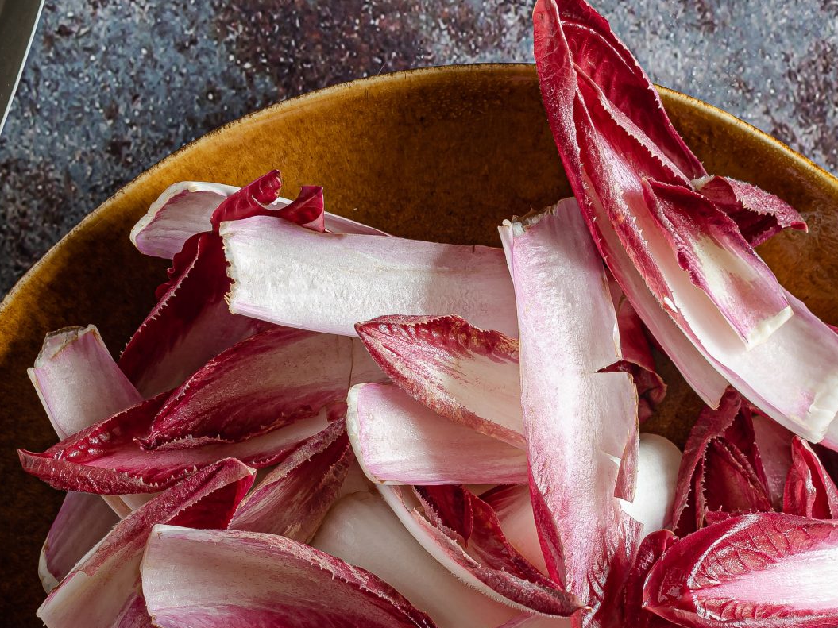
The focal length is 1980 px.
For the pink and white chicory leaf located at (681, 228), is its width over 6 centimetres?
No
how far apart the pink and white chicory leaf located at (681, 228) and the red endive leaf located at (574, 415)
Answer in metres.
About 0.045 metres
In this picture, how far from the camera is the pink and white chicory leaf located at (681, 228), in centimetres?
About 40.9 centimetres
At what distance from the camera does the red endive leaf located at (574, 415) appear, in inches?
About 15.7 inches
